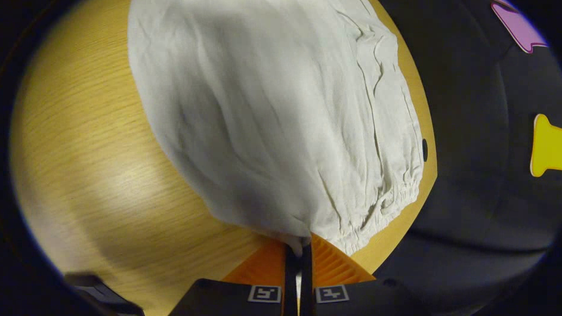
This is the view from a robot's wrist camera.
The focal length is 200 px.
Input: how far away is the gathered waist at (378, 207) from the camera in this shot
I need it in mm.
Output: About 181 mm.
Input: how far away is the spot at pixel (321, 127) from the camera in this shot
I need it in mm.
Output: Approximately 132 mm.
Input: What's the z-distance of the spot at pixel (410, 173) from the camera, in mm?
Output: That's 221 mm.
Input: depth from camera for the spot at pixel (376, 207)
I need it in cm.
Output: 17.9 cm, roughly.
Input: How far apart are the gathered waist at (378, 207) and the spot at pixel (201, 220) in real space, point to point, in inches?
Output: Somewhere around 6.8 in.
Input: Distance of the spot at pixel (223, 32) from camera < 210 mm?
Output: Yes
